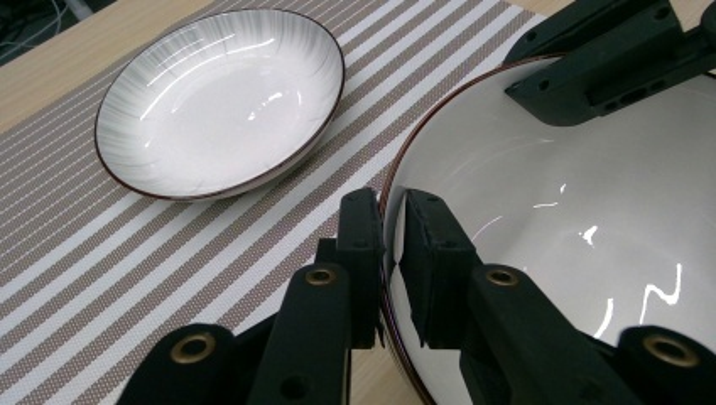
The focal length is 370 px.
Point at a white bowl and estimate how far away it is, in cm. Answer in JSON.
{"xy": [216, 108], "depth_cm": 28.3}
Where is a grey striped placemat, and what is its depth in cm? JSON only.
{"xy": [127, 265], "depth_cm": 23.4}
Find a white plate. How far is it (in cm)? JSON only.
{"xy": [580, 201], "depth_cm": 13.7}
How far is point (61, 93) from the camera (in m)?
0.332
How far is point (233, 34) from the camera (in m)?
0.309
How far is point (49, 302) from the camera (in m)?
0.228
